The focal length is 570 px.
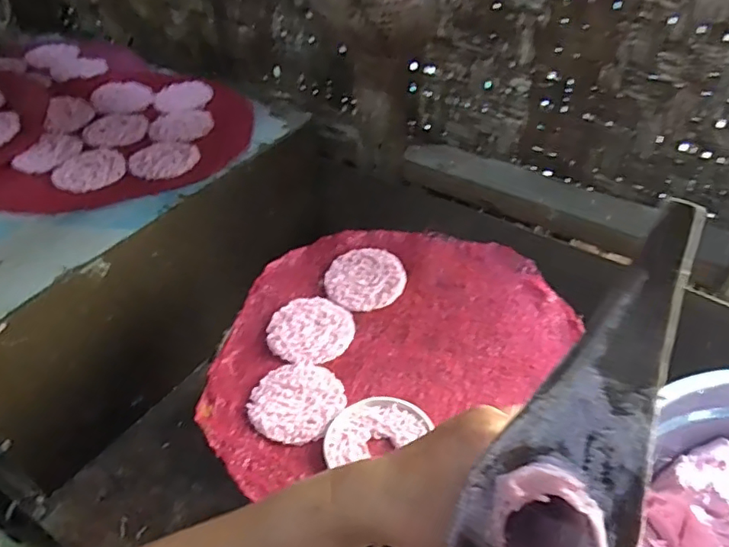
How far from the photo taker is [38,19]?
129.9cm

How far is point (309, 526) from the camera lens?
0.833 ft

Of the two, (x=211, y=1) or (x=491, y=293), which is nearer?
(x=491, y=293)

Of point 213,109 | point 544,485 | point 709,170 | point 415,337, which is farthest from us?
point 213,109

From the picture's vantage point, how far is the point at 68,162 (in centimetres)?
71.3

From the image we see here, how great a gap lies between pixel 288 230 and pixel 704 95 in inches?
22.12

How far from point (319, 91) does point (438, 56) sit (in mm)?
258

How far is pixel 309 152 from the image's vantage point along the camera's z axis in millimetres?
814

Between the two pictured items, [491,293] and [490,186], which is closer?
[491,293]

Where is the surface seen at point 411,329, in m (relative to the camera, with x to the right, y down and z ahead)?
(0.046, 0.055, 0.549)

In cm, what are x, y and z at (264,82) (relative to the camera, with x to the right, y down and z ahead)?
(-18.3, -35.2, 108.8)

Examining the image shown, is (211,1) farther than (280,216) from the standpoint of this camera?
Yes

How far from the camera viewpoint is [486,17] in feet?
2.598

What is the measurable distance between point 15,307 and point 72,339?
0.069m

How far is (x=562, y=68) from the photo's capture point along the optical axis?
772mm

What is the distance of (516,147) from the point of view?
870 millimetres

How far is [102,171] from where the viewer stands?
70.2 centimetres

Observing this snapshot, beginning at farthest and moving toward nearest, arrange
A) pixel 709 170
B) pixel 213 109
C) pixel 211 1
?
1. pixel 211 1
2. pixel 213 109
3. pixel 709 170

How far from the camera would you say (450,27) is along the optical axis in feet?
2.696

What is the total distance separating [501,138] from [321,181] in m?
0.283

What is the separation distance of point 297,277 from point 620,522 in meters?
0.432

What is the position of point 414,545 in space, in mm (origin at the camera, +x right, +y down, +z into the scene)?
(22, 122, 243)

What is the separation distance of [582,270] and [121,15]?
3.458 ft
